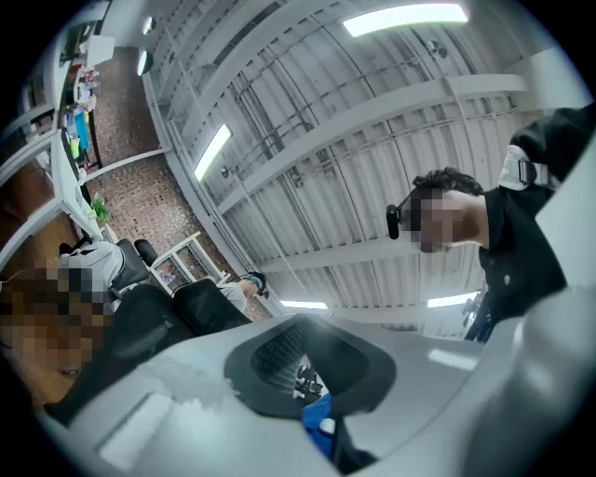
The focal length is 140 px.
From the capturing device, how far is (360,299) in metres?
2.430

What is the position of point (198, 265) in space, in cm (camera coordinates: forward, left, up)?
(214.3, 177.9, -45.7)

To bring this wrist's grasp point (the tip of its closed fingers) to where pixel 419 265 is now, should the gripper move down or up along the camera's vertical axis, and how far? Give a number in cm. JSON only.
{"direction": "down", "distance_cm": 31.2}

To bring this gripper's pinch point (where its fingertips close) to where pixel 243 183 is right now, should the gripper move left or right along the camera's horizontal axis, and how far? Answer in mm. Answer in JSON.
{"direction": "left", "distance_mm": 772}

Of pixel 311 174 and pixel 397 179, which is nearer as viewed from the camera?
pixel 397 179

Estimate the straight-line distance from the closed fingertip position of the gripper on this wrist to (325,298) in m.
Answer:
3.020

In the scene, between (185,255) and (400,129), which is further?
(185,255)

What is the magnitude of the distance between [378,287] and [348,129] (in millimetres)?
2251

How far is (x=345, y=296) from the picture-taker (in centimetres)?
256.2

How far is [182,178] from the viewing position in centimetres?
213.7

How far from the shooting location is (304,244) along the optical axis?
2.292 m

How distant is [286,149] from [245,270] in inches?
95.75

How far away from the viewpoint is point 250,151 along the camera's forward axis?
177.8 centimetres

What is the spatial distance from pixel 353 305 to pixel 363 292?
1.613 ft

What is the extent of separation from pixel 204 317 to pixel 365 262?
2077 mm

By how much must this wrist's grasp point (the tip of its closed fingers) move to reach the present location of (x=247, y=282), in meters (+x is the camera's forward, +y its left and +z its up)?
(0.880, 0.402, -0.266)

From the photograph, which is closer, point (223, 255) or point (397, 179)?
point (397, 179)

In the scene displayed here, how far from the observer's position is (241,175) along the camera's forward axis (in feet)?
6.768

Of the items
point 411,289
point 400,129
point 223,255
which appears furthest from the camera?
point 223,255

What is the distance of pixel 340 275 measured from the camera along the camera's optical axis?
91.41 inches

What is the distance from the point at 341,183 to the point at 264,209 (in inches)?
50.25

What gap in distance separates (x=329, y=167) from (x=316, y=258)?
4.238 feet

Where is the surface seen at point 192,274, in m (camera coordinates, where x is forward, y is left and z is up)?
(2.018, 1.833, -0.585)

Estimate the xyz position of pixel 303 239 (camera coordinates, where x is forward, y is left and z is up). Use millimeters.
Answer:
(2261, -48, 1)

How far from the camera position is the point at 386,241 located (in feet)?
5.190

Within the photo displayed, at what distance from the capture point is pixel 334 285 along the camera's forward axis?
98.70 inches

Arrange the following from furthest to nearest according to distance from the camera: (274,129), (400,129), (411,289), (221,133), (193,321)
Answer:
(411,289), (274,129), (221,133), (400,129), (193,321)
